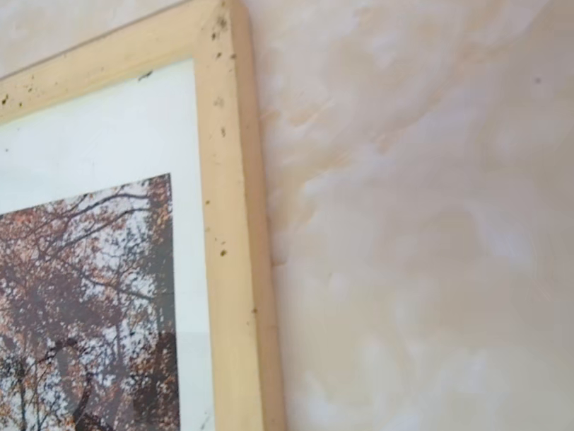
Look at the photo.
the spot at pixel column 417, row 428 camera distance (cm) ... 17
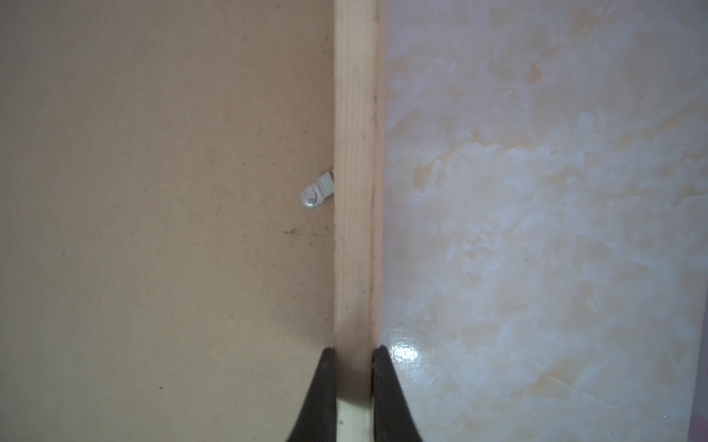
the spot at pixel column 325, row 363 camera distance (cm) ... 8
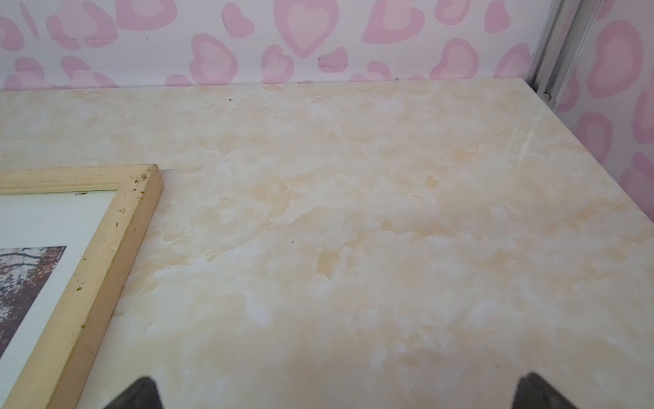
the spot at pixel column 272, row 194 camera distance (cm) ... 28
